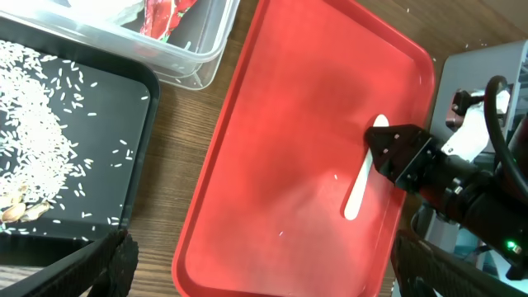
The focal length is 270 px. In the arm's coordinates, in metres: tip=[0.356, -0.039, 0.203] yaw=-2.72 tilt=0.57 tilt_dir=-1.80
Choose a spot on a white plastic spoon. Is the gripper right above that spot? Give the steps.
White plastic spoon: pixel (352, 206)
Going straight down, the gripper lands at: (193, 177)
Offset right in the image ≈ 0.215 m
Offset up in the image ≈ -0.047 m
Image right, in the arm's axes = (cos(yaw), sin(yaw)) = (cos(-2.72), sin(-2.72)) = (-0.912, -0.409)
Image up, in the arm's axes = (-sin(yaw), cos(yaw)) = (0.409, -0.912)
Move = offset right · image right + offset up · image up = 0.215 · (-0.912, -0.409) + (-0.047) · (0.409, -0.912) = (-0.215, -0.045) m
New position = tip + move = (0.356, -0.039) + (-0.215, -0.045) = (0.141, -0.084) m
Distance to move = √((-0.215)² + (-0.045)²) = 0.220 m
Lined up (within 0.02 m)? 0.220 ≥ 0.02, so no
